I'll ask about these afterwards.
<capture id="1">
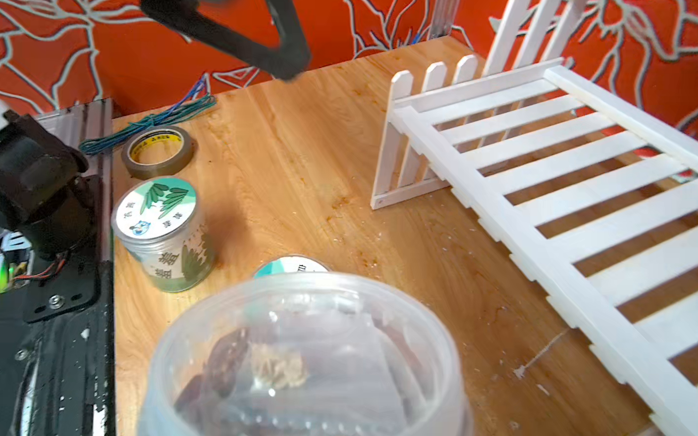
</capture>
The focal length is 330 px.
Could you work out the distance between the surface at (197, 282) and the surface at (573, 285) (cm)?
32.7

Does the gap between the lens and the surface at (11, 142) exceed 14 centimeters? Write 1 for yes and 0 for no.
1

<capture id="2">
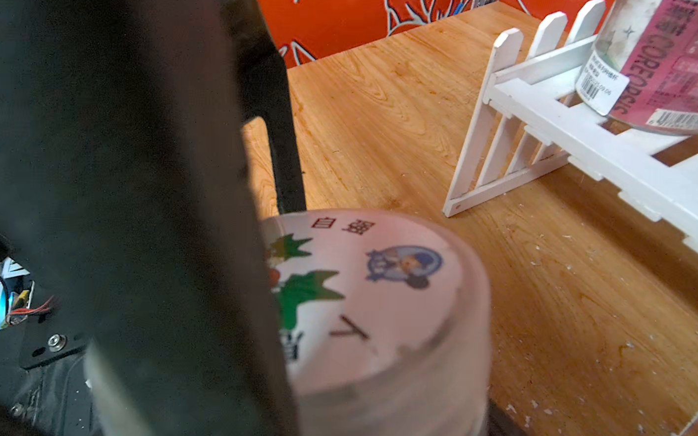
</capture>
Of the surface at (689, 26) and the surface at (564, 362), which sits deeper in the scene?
surface at (564, 362)

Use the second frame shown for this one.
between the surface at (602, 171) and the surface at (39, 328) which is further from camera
surface at (39, 328)

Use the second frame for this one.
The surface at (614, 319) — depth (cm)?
29.8

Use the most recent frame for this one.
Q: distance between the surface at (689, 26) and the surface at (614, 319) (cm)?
20.2

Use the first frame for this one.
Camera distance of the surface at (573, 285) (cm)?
22.2

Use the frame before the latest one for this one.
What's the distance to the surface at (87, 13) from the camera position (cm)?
47.9

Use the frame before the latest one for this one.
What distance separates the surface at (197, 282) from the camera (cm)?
34.8

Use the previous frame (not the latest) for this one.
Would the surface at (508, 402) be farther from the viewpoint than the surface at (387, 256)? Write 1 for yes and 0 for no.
0

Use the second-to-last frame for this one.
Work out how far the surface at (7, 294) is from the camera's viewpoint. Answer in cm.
32.3

